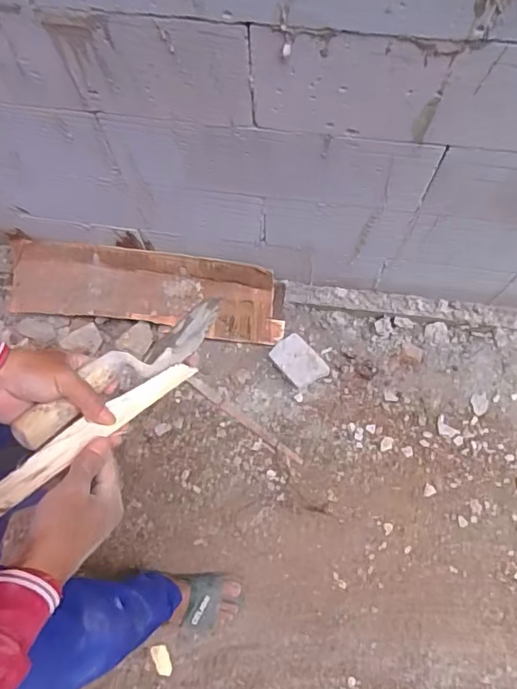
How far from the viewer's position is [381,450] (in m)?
1.328

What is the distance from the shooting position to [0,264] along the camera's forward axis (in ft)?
4.879

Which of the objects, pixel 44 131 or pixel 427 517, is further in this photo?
pixel 427 517

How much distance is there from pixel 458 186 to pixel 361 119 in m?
0.244

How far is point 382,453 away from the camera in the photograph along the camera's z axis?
1325 millimetres

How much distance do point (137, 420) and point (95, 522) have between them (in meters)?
0.914

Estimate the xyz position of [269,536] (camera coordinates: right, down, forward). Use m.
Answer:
(0.026, 0.456, 1.281)

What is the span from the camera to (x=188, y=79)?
2.563ft

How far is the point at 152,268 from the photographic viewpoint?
1.427 meters

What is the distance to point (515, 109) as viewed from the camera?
2.441 feet

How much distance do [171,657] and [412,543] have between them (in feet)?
1.967

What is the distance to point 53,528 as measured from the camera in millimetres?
443

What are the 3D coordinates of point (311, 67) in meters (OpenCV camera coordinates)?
(0.076, -0.398, 0.727)

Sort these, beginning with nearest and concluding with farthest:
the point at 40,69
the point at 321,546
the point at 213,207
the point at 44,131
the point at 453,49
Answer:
the point at 453,49
the point at 40,69
the point at 44,131
the point at 213,207
the point at 321,546

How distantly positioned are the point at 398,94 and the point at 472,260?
0.537m

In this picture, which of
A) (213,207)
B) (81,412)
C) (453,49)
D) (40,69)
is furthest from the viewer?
(213,207)

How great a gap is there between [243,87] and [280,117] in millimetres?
82

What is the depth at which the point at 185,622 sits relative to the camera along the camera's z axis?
1.178 m

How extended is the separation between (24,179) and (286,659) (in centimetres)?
119.9

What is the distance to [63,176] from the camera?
1.092 meters

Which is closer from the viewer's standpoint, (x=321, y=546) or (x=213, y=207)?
(x=213, y=207)

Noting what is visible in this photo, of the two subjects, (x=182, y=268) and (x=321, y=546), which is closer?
(x=321, y=546)

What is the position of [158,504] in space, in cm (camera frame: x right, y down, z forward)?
(-24.2, 38.7, 130.9)
